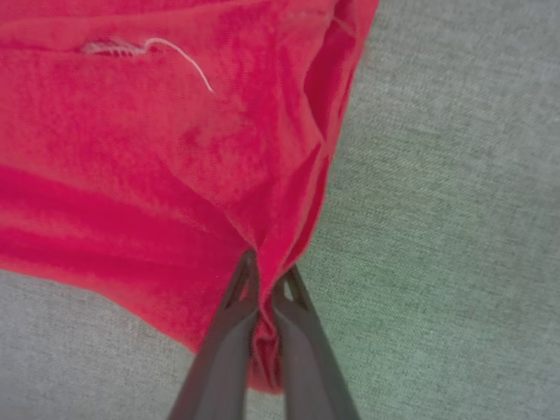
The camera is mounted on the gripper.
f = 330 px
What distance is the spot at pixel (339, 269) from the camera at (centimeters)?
10.7 centimeters.
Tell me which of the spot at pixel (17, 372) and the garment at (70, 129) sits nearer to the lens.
That's the garment at (70, 129).
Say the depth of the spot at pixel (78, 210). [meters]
0.106 meters from the camera.
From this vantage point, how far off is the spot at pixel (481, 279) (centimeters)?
The spot at pixel (481, 279) sits about 10.6 centimeters away.
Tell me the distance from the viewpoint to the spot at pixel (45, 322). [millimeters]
119 millimeters.
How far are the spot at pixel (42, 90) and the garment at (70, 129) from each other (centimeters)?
1.5 centimeters
